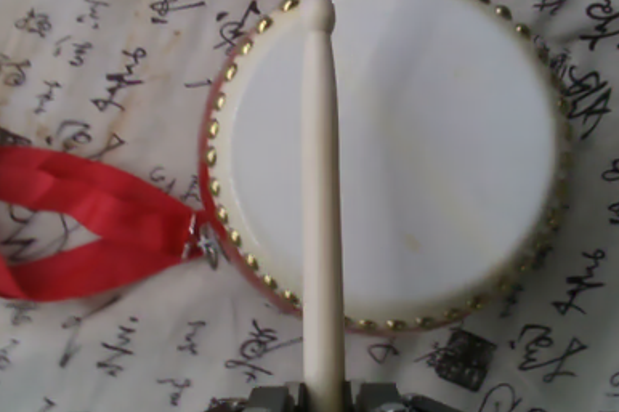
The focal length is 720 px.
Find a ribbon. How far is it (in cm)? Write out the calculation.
Pixel: (40, 178)
Endpoints: (61, 298), (77, 157)
Span in the image = sqrt((77 - 61)^2 + (298 - 157)^2) = 142 px
True span ≈ 8.1 cm
Depth = focal length * true span / span in the image = 720 * 8.1 / 142 = 41.1 cm
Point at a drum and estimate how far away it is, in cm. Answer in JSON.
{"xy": [454, 132], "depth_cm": 31.8}
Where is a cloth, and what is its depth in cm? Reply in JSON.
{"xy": [28, 28], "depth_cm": 42.8}
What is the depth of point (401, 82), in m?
0.32
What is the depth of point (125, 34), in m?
0.43
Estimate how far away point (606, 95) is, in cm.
43.6
